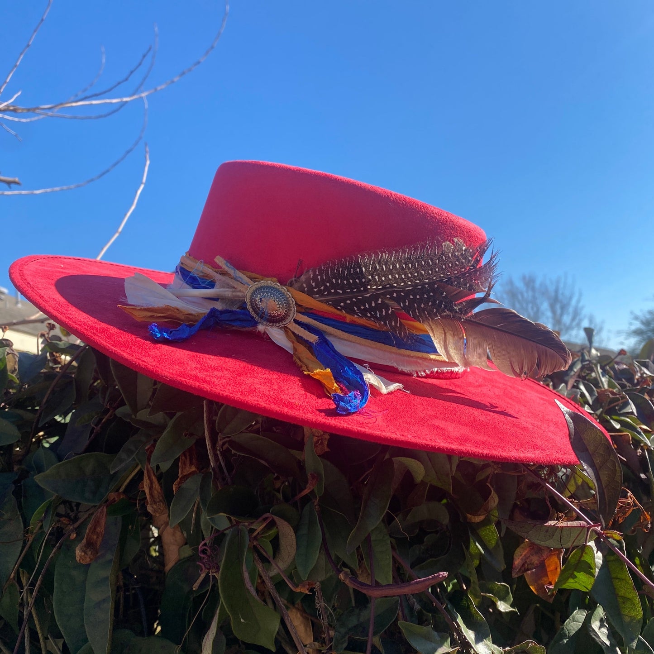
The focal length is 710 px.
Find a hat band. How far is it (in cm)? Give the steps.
Pixel: (286, 327)
Edges: (127, 280), (461, 374)
Size in pixels = √((461 − 127)² + (374 − 280)²) = 347 px
Actual size ≈ 20.8 cm
Distance from the camera = focal length × actual size / size in pixels = 710 × 20.8 / 347 = 42.6 cm
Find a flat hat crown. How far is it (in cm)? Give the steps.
Pixel: (309, 218)
Edges: (202, 216), (484, 234)
Size in pixels = √((484 − 202)² + (234 − 216)²) = 283 px
Actual size ≈ 17.8 cm
Distance from the camera = focal length × actual size / size in pixels = 710 × 17.8 / 283 = 44.7 cm
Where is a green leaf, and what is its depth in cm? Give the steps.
Pixel: (596, 460)
Edges: (556, 400), (614, 513)
Size in pixels = √((614 − 556)² + (513 − 400)²) = 127 px
Actual size ≈ 6.7 cm
Distance from the camera = focal length × actual size / size in pixels = 710 × 6.7 / 127 = 37.5 cm
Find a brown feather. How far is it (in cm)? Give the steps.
Pixel: (500, 343)
Edges: (426, 326), (570, 355)
Size in pixels = √((570 − 426)² + (355 − 326)²) = 147 px
Actual size ≈ 8.8 cm
Distance from the camera = focal length × actual size / size in pixels = 710 × 8.8 / 147 = 42.5 cm
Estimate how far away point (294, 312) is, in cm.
41.5
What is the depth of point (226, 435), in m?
0.38
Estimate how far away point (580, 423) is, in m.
0.38
